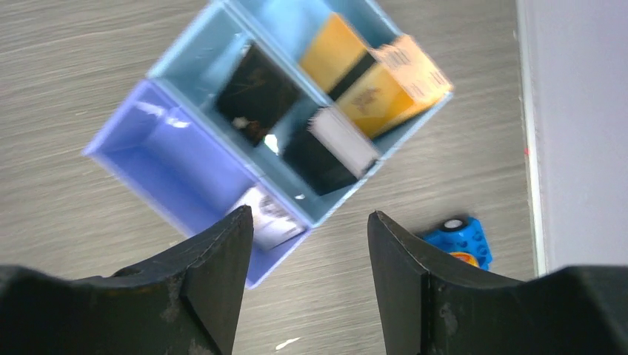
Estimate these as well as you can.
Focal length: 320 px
Looking at the image, does the blue tray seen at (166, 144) sit to the right of the end effector? Answer in JSON.
=> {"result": false}
would 17 centimetres of forward travel leave the gripper short of the dark card seen at (258, 96)
Answer in JSON.
=> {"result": false}
From the fingertips, how far forward (along the gripper axis) is the thin whitish credit card seen at (278, 227) in cm? Answer in JSON.
=> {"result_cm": 6.1}
